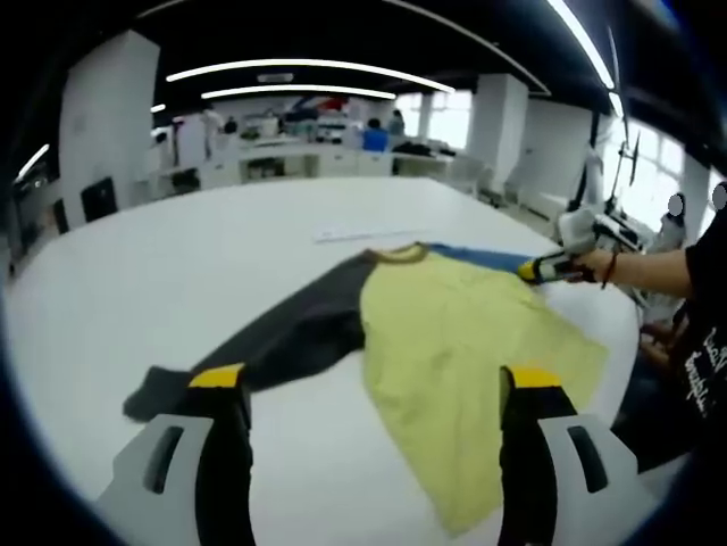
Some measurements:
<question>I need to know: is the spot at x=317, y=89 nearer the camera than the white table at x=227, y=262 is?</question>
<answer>No.</answer>
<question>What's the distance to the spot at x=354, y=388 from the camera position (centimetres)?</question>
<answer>Approximately 22.3 cm.</answer>
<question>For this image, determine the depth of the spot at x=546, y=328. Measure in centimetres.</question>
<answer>Approximately 30.9 cm.</answer>
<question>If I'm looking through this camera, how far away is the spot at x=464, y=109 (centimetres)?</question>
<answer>Approximately 437.0 cm.</answer>
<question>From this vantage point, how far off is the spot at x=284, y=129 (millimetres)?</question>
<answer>Approximately 4856 mm.</answer>
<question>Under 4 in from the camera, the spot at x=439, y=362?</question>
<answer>No.</answer>
